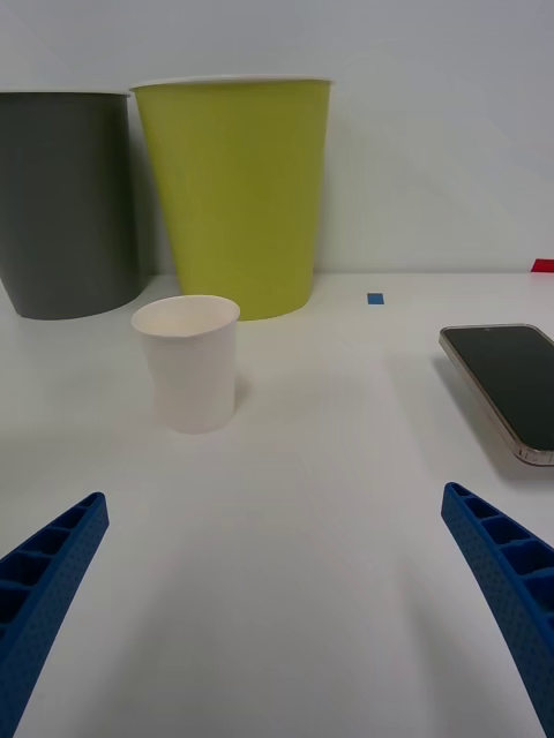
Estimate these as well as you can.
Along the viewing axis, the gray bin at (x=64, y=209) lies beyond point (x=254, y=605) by 10 inches.
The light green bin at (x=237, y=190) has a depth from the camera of 17 inches.
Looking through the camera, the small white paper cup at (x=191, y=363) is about 11 inches away.
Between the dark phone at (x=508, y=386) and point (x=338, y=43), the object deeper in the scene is point (x=338, y=43).
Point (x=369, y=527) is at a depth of 10 inches.
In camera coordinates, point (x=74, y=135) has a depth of 17 inches.
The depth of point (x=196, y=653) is 7 inches.
